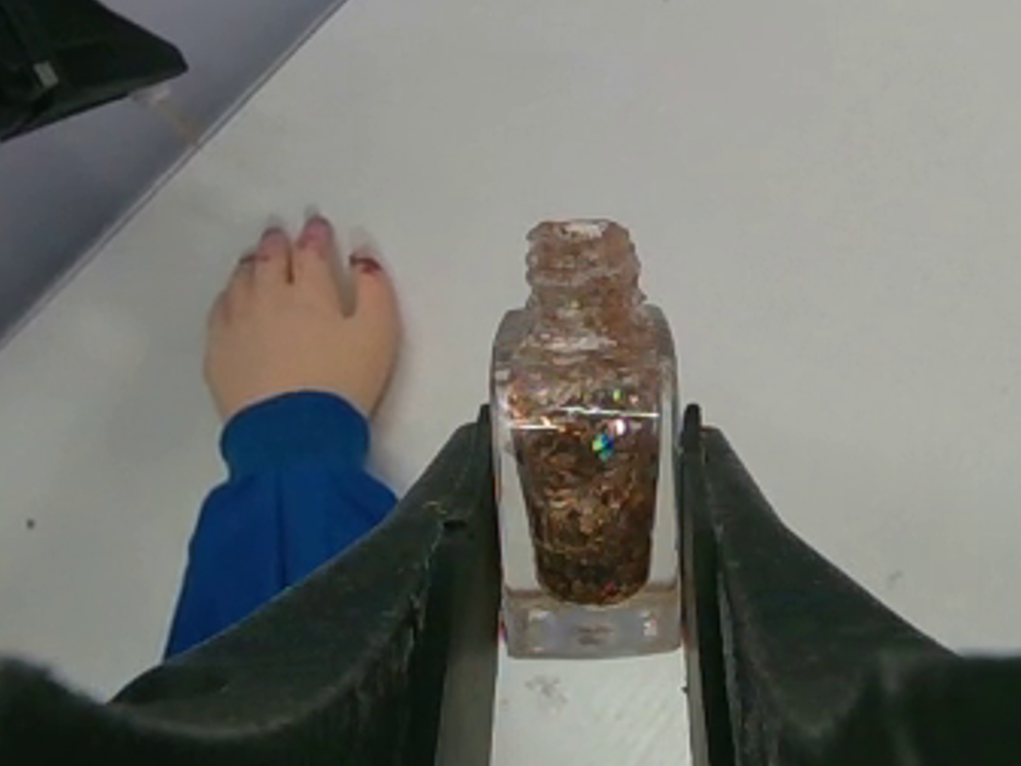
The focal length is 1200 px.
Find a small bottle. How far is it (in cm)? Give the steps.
Pixel: (581, 372)
Edges: (582, 220), (588, 654)
Span in pixels = sqrt((588 - 582)^2 + (654 - 220)^2) = 434 px
Physical span: about 4.7 cm
Depth = focal length * physical span / span in pixels = 1200 * 4.7 / 434 = 13.0 cm
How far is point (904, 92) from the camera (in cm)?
54.5
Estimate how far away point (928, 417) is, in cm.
43.9
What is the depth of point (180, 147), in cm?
75.7
